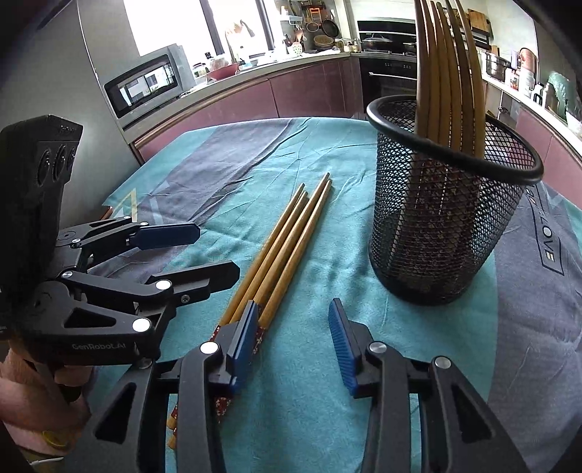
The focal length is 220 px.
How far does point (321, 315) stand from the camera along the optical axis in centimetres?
11.7

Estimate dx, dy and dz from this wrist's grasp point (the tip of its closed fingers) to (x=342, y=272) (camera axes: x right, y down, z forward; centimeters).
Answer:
(2.8, -2.4, 0.1)

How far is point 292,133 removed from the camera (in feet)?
0.84

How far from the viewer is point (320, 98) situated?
1.24 metres

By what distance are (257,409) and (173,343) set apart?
0.07 metres

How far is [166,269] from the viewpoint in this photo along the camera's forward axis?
158mm

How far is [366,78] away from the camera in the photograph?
4.903ft

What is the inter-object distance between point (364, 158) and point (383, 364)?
0.19 metres

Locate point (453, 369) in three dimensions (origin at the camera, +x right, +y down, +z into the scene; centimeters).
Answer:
(5.8, 4.3, 5.7)

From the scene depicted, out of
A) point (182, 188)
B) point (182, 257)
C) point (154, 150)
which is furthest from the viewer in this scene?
point (154, 150)

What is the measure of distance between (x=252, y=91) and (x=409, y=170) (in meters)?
0.94

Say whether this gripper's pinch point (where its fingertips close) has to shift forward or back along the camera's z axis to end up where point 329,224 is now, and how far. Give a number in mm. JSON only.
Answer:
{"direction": "forward", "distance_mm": 27}

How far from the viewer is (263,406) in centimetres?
9.0

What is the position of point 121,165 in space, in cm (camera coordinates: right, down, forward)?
(-39.9, -20.1, 37.8)

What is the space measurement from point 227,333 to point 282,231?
3.31 inches

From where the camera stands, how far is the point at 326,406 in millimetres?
86

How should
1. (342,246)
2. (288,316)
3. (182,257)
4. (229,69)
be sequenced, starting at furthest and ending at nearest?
(229,69) > (182,257) > (342,246) > (288,316)

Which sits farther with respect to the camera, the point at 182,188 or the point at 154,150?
the point at 154,150

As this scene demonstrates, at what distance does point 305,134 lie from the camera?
0.25 metres

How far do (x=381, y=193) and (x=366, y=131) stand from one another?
18.6 cm

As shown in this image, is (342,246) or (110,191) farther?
(110,191)

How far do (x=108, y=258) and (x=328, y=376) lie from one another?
152mm

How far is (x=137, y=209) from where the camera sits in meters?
0.24

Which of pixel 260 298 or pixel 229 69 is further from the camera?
pixel 229 69

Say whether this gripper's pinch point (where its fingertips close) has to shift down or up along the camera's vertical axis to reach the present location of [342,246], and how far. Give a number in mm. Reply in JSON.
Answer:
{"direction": "up", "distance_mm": 40}

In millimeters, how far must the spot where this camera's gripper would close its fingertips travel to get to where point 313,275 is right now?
25

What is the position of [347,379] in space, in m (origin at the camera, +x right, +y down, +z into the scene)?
(0.020, 0.047, 0.071)
